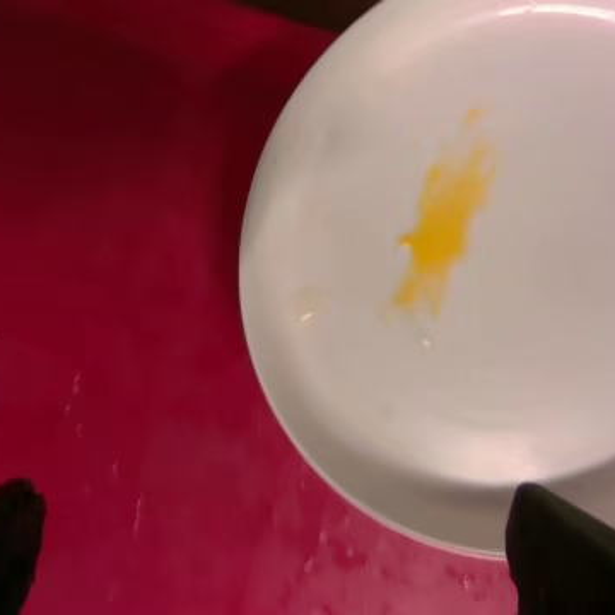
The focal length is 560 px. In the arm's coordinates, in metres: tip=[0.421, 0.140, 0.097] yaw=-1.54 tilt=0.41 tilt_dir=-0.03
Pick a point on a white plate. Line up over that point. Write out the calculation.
White plate: pixel (609, 373)
Going straight down, the gripper lands at: (265, 409)
Gap right in the image ≈ 0.119 m
Gap up in the image ≈ 0.010 m
Image right, in the arm's axes = (cos(yaw), sin(yaw)) = (cos(-1.54), sin(-1.54)) = (0.031, -1.000)
Image up, in the arm's axes = (-sin(yaw), cos(yaw)) = (1.000, 0.031)
Move = gap right × image right + gap up × image up = 0.119 × (0.031, -1.000) + 0.010 × (1.000, 0.031) = (0.014, -0.119) m
Target = tip + move = (0.421, 0.140) + (0.014, -0.119) = (0.435, 0.021) m
Length of the move = √(0.014² + (-0.119)²) = 0.120 m
Lined up before moving (within 0.02 m)? 0.120 ≥ 0.02, so no
